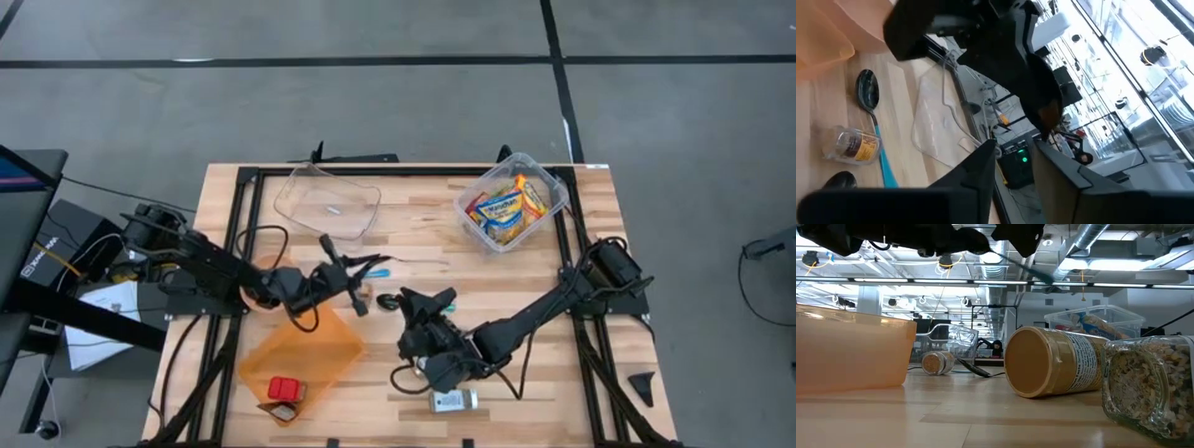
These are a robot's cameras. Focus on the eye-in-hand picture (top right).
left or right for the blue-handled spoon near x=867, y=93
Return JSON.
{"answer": "left"}
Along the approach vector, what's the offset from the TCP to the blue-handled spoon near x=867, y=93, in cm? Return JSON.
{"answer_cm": 20.8}
